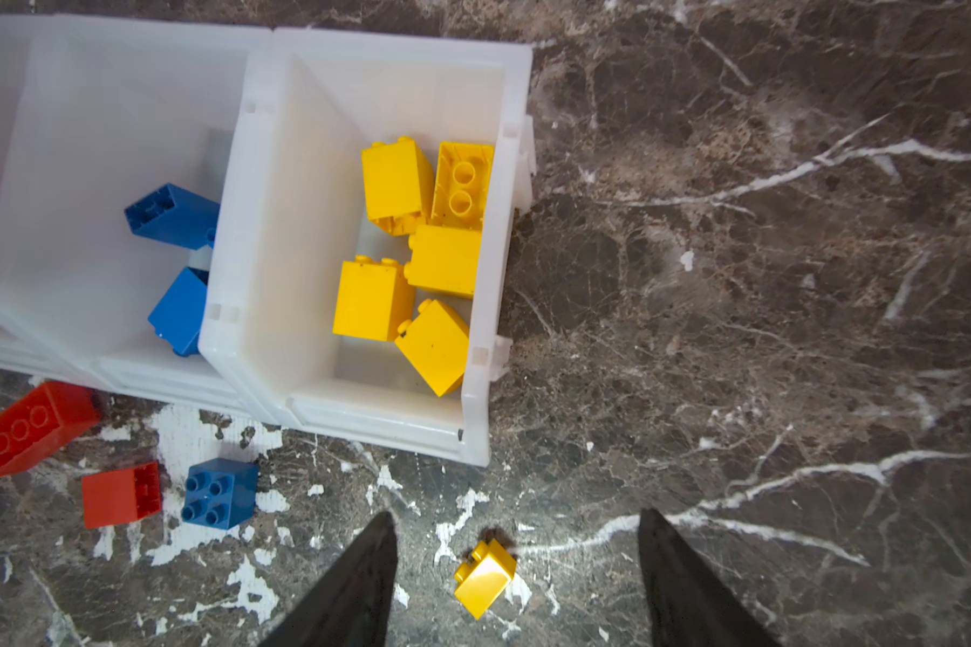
**Question:** If a sheet were pulled sideways across the picture so it covered the yellow brick located at [375, 293] before the small blue square brick located at [221, 481], which side would it come from, right or left?
**Answer:** right

**Question:** Without any mirroring error, which side of the gripper does the small blue square brick located at [221, 481] show up on in the camera image, left or right?
**Answer:** left

